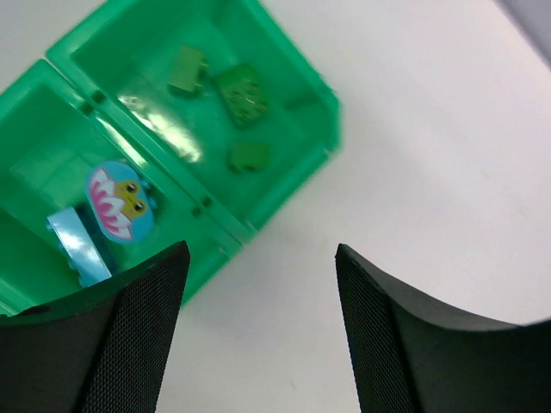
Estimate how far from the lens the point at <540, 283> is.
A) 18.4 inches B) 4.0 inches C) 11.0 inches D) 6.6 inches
A)

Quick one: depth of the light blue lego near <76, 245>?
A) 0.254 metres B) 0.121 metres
A)

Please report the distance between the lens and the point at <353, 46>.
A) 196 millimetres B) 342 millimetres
B)

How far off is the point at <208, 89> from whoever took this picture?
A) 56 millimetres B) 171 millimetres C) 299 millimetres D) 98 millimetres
C)

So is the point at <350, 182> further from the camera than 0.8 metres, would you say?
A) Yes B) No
B)

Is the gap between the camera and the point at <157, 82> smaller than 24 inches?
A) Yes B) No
A)

